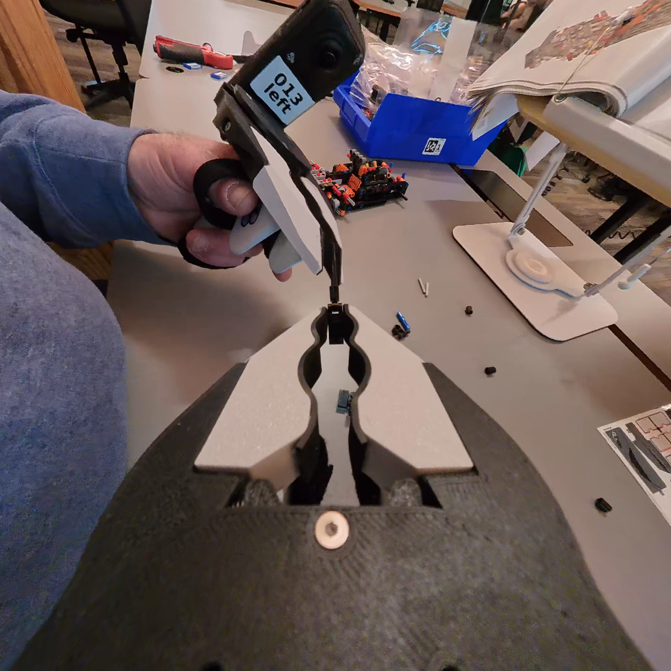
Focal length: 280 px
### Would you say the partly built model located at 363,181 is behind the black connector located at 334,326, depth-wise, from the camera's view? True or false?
True.

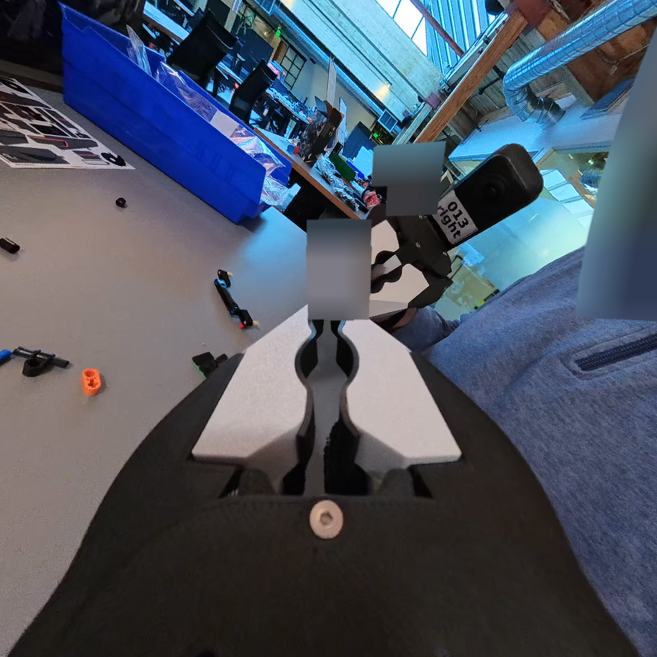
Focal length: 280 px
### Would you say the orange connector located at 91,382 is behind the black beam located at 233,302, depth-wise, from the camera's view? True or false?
False.

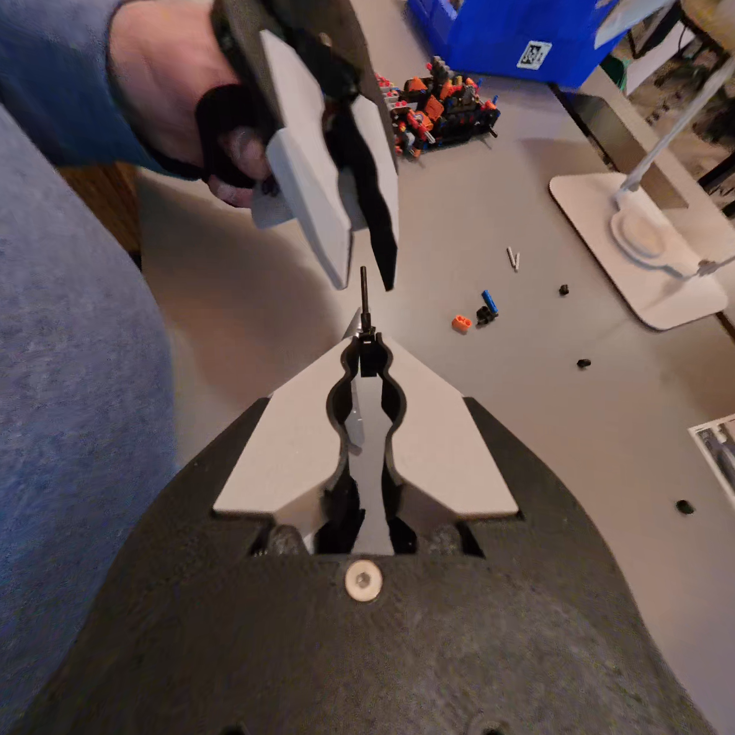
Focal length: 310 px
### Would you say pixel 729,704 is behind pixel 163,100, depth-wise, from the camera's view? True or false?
True.

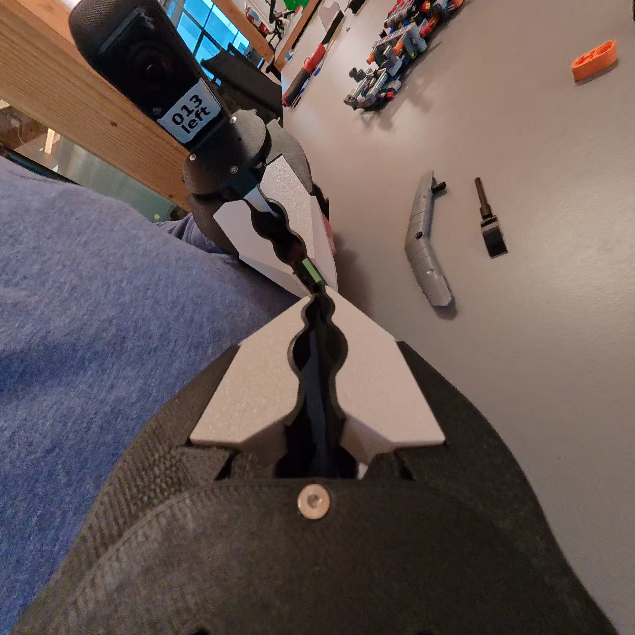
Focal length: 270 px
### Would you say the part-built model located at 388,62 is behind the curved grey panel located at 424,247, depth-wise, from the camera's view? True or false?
True.

